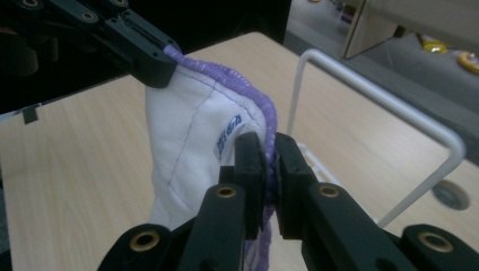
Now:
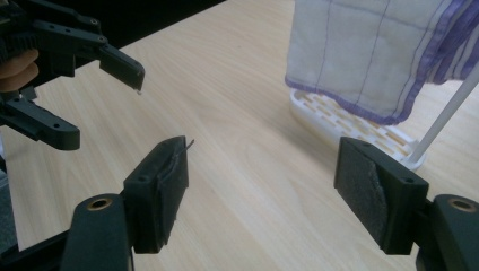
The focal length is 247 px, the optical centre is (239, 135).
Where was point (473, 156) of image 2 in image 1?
hidden
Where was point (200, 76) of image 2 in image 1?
hidden
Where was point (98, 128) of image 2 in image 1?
[97, 162]
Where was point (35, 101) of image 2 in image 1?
[35, 122]
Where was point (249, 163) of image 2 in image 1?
hidden
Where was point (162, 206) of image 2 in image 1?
on the gripper
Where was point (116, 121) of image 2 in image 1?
[115, 157]
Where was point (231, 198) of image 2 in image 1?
hidden
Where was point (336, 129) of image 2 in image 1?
hidden
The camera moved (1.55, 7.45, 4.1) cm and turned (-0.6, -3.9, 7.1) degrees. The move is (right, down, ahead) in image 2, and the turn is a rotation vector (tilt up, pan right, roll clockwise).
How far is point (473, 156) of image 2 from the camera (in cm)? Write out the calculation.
In image 1: hidden, so can't triangulate
Depth ≈ 25.5 cm
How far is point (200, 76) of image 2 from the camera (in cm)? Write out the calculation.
In image 1: hidden, so can't triangulate
Depth ≈ 40.3 cm
